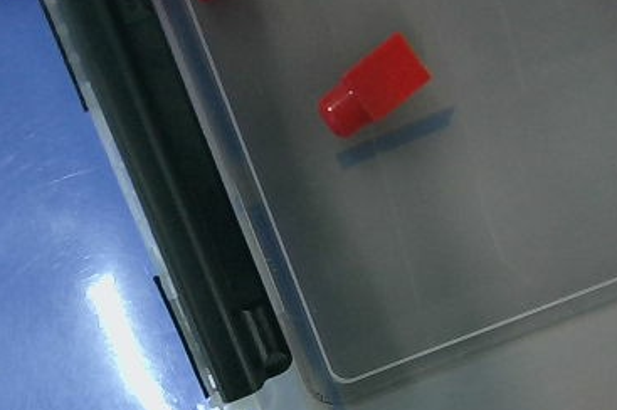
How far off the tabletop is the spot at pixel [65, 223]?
approx. 0 millimetres
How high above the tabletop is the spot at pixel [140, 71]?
approx. 171 millimetres
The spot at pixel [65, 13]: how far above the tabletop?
approx. 174 millimetres
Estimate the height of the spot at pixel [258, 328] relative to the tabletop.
approx. 169 millimetres
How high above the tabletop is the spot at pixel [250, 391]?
approx. 179 millimetres
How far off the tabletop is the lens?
approx. 468 millimetres
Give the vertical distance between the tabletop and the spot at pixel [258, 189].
approx. 0 millimetres
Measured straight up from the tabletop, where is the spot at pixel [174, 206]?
approx. 175 millimetres
